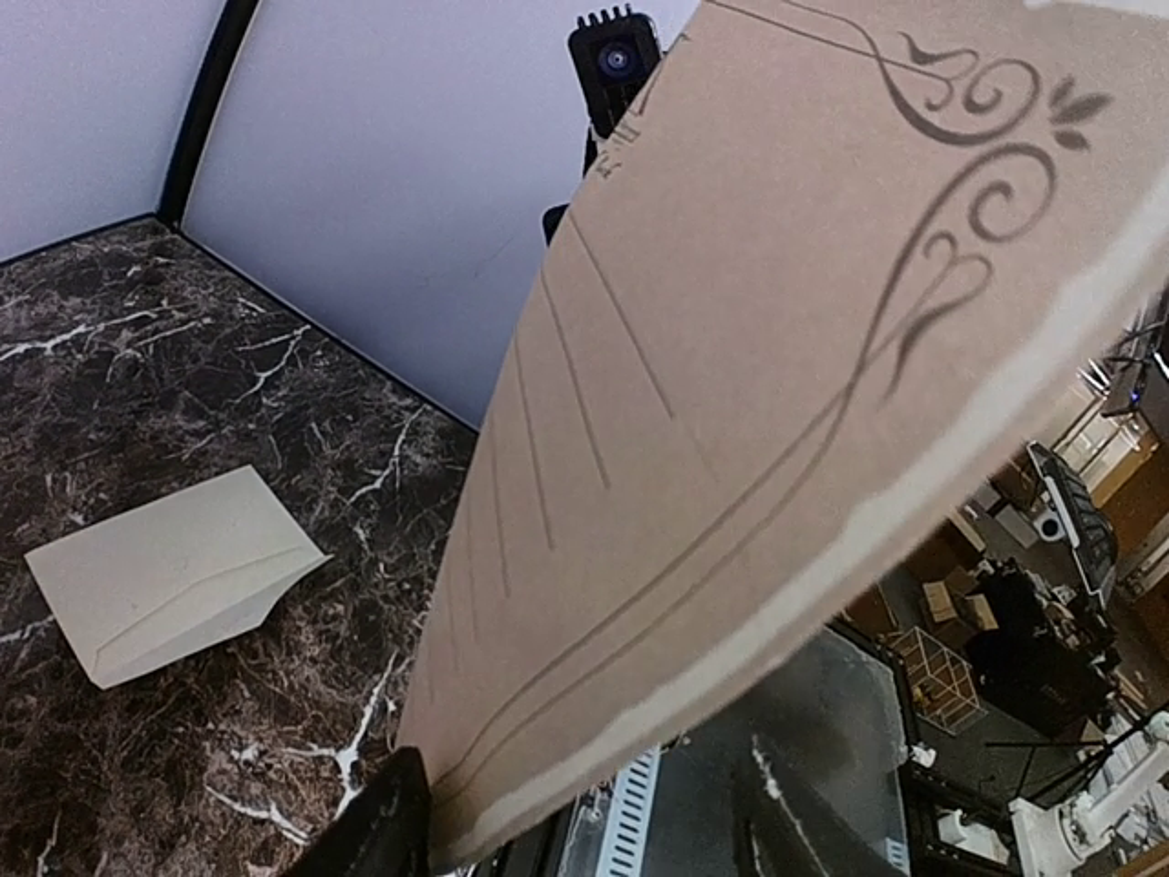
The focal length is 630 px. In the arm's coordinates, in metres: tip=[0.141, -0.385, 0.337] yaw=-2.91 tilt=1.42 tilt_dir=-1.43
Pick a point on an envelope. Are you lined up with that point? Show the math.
Envelope: at (179, 574)
Spot straight below the gripper: below the image
Gap right in the image ≈ -0.144 m
Gap up in the image ≈ 0.224 m
Image right, in the arm's axes = (cos(yaw), sin(yaw)) = (cos(-2.91), sin(-2.91)) = (-0.973, -0.230)
Image up, in the arm's axes = (-sin(yaw), cos(yaw)) = (0.230, -0.973)
Move = gap right × image right + gap up × image up = -0.144 × (-0.973, -0.230) + 0.224 × (0.230, -0.973) = (0.192, -0.185) m
Target = tip + move = (0.141, -0.385) + (0.192, -0.185) = (0.333, -0.570) m
Length of the move = √(0.192² + (-0.185)²) = 0.267 m
Lined up (within 0.02 m)? 0.267 ≥ 0.02, so no
